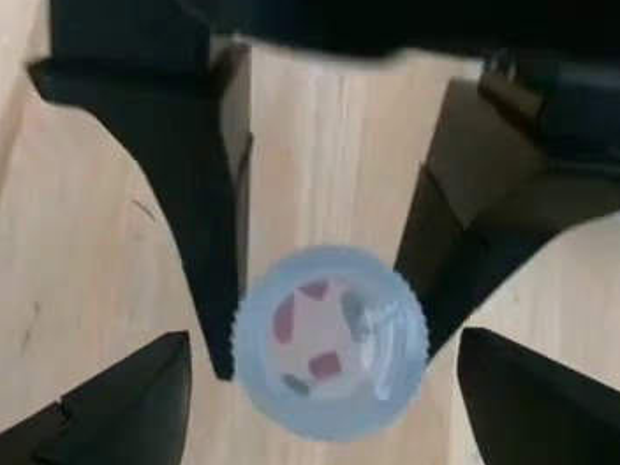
Between pixel (x=66, y=182) and pixel (x=356, y=282), the object deeper in the scene is pixel (x=66, y=182).
Between pixel (x=434, y=192) and pixel (x=113, y=377), the lens is nearest to pixel (x=113, y=377).
Seen from the camera, pixel (x=553, y=166) lies at a depth of 8.4 cm.
The estimated depth of pixel (x=420, y=206) from the camera is 12.8 cm.
From where the picture was taken, pixel (x=487, y=266) is about 10.5 cm away.
The direct distance between pixel (x=356, y=282) and pixel (x=487, y=266) works out to 2.7 cm.
